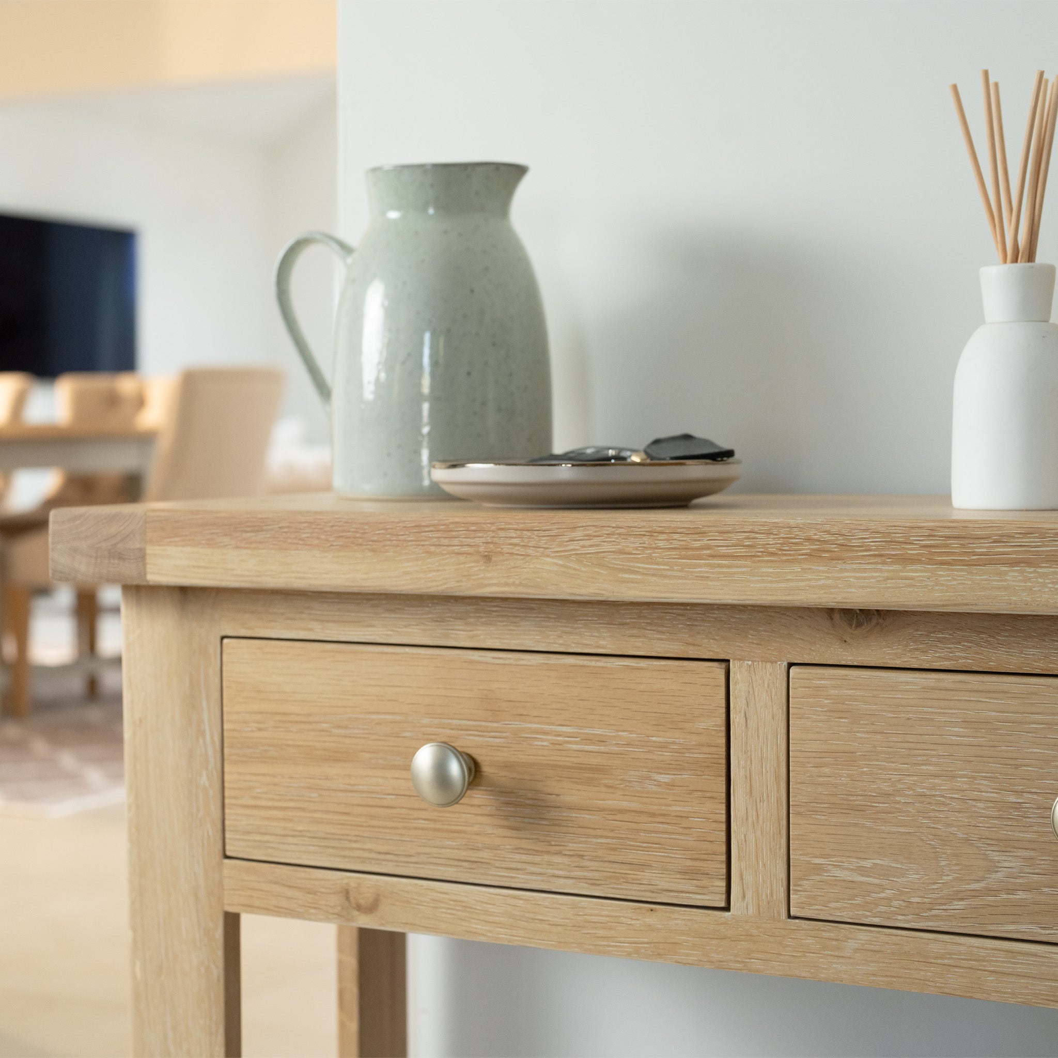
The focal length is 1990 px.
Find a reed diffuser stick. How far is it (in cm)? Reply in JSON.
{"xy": [1024, 165], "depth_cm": 121.9}
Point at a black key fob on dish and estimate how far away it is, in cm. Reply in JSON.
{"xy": [687, 448], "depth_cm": 127.6}
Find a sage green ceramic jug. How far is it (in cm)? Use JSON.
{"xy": [431, 330], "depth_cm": 138.9}
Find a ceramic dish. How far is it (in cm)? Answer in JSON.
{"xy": [586, 482], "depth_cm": 121.2}
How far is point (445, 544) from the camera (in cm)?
118.0
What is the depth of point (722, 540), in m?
1.127
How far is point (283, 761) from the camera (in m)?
1.248
